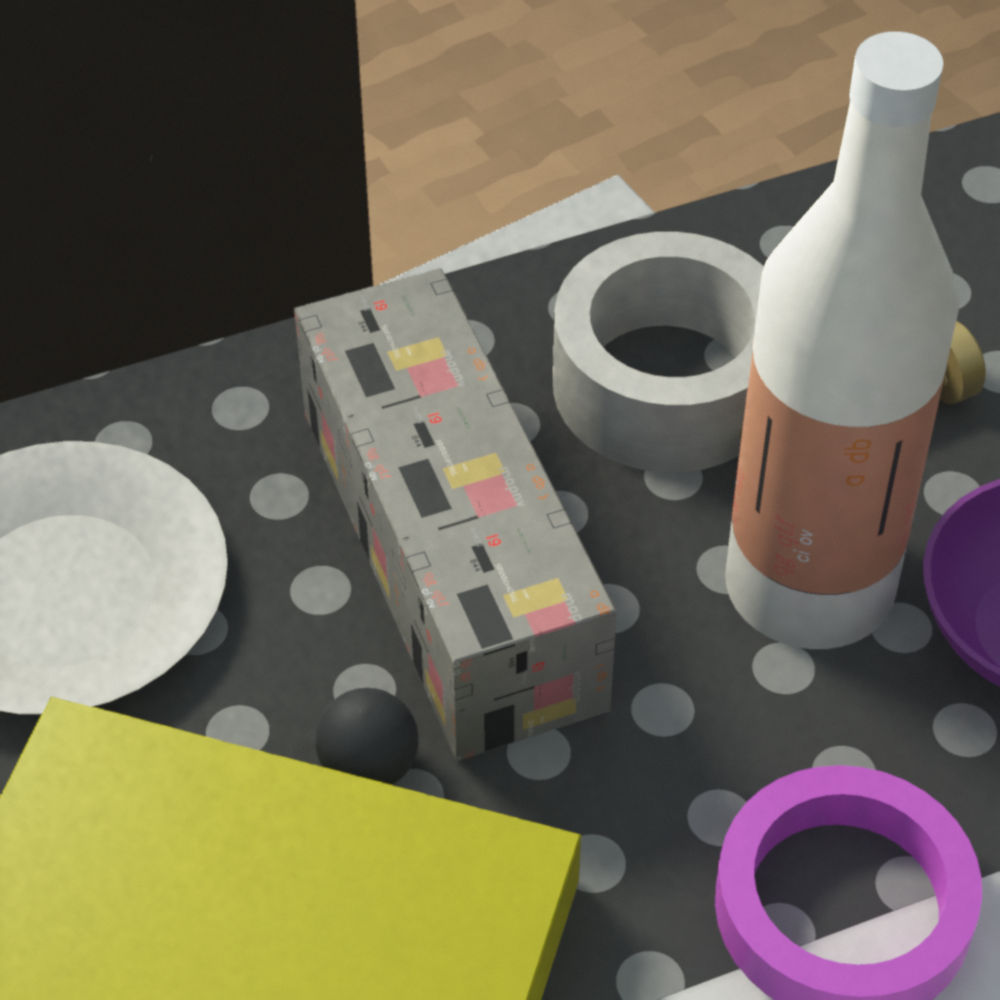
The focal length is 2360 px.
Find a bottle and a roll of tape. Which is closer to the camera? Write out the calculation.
Bottle: at (846, 373), depth: about 88.8 cm
Roll of tape: at (650, 297), depth: about 113.1 cm
Comparison: 88.8 < 113.1
Answer: bottle
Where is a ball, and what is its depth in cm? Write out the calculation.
Position in the image: (367, 735)
Endpoints: (319, 719), (417, 745)
Size in pixels = sqrt((417 - 319)^2 + (745 - 719)^2) = 101 px
Actual size: about 4.1 cm
Distance = focal length * actual size / size in pixels = 2360 * 4.1 / 101 = 95.8 cm
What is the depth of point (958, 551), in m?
1.036
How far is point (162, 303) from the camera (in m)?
1.534
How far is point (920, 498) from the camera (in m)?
1.081
